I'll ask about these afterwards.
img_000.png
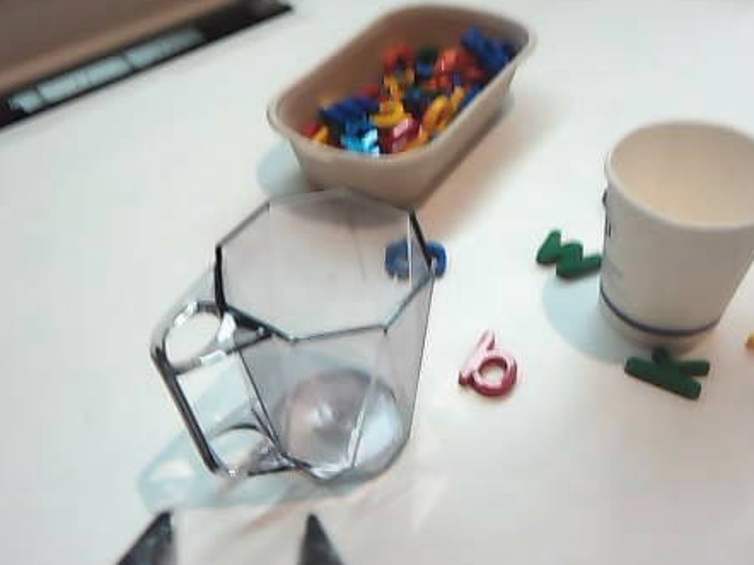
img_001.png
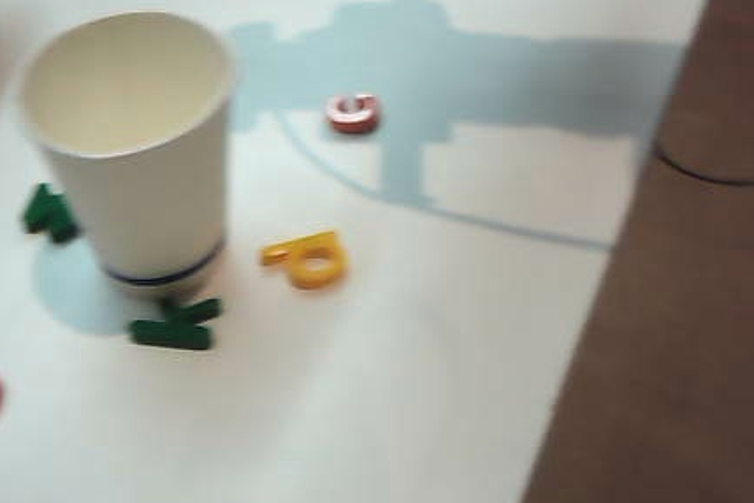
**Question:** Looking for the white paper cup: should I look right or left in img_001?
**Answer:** left

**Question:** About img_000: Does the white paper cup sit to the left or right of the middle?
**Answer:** right

